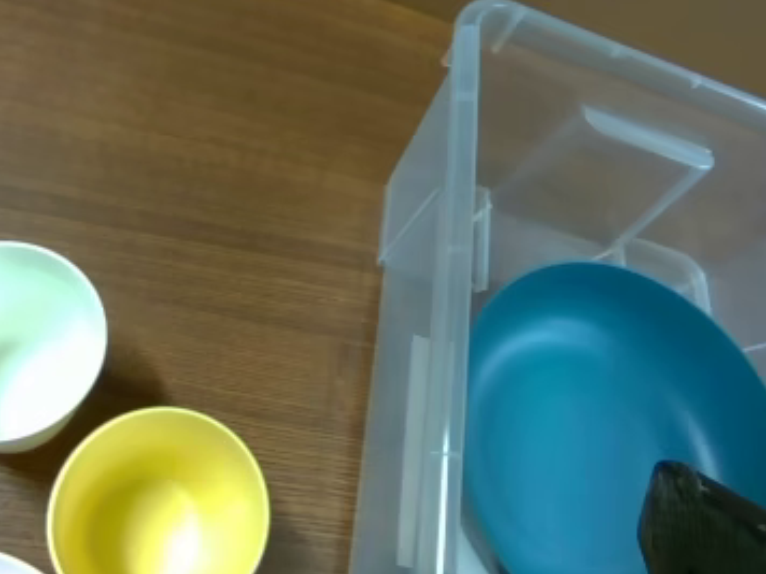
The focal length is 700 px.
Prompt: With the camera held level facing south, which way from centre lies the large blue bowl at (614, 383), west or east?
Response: West

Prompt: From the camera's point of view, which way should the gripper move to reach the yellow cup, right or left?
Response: Left

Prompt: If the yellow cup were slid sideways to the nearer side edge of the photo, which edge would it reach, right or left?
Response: Left

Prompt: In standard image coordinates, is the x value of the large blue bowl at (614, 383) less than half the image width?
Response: No

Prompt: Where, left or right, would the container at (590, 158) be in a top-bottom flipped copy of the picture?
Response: Right

